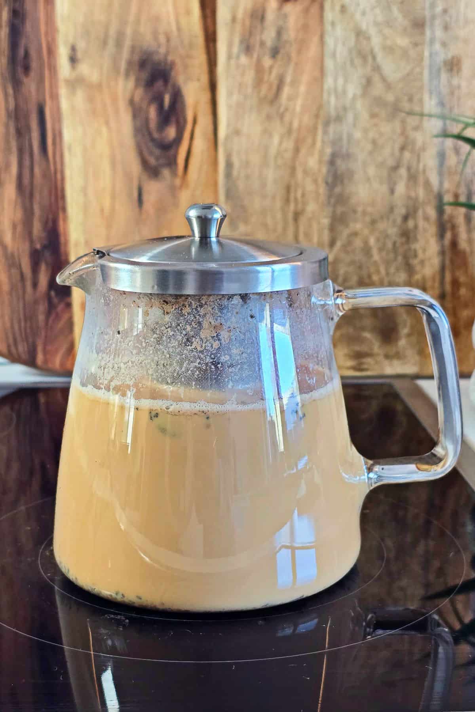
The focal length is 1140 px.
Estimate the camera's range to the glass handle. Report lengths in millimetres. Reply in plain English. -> Looks like 547 millimeters.
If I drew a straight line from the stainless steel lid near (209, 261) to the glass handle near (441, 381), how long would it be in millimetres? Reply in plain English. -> Looks like 134 millimeters.
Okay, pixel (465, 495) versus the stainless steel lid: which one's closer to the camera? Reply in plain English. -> The closer one is the stainless steel lid.
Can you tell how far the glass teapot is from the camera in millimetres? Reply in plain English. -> Roughly 490 millimeters from the viewpoint.
